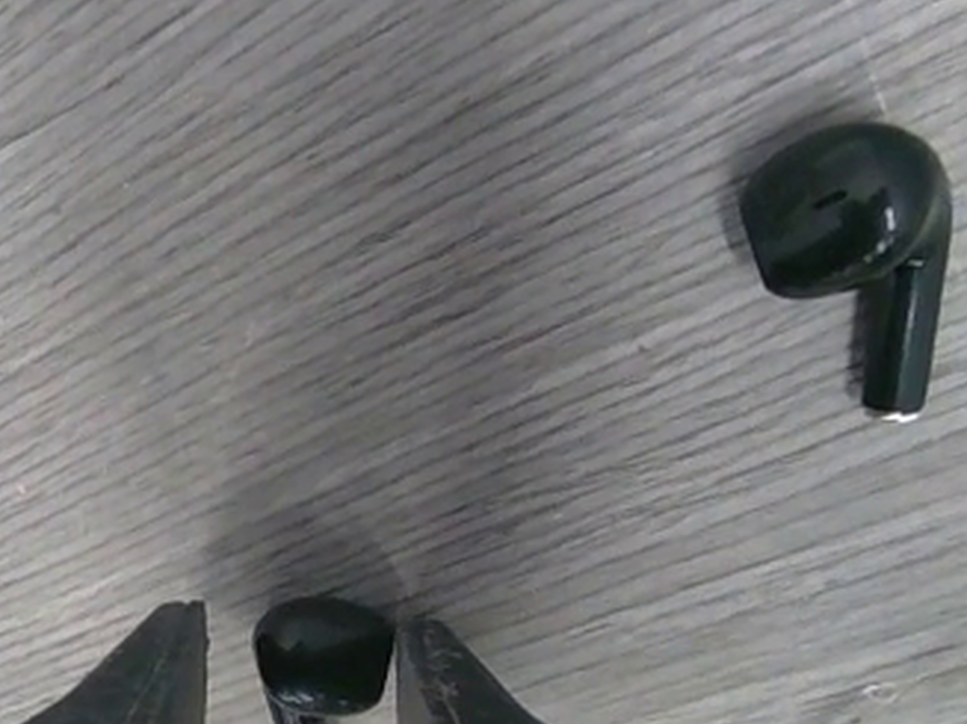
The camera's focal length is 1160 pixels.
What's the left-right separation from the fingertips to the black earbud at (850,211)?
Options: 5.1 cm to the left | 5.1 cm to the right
5.1 cm to the right
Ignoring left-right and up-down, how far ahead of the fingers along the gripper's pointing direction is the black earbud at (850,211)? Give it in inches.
0.2 in
